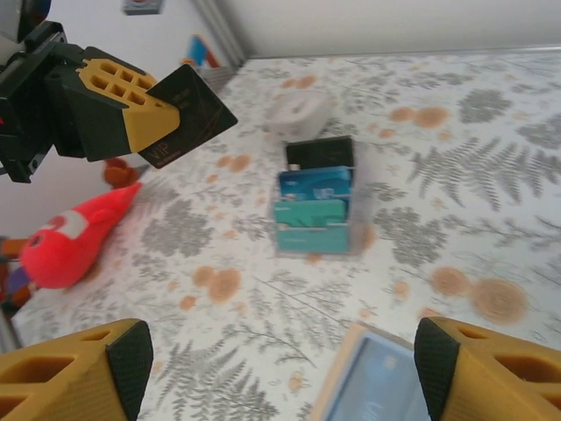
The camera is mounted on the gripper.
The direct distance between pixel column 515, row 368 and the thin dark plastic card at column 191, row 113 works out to 9.0 in.
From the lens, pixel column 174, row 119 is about 9.5 in away.
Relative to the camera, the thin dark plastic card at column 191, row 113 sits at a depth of 9.5 in.
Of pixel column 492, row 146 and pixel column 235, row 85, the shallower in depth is pixel column 492, row 146.
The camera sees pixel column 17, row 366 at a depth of 2.7 in.
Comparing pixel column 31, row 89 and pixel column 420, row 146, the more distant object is pixel column 420, row 146.
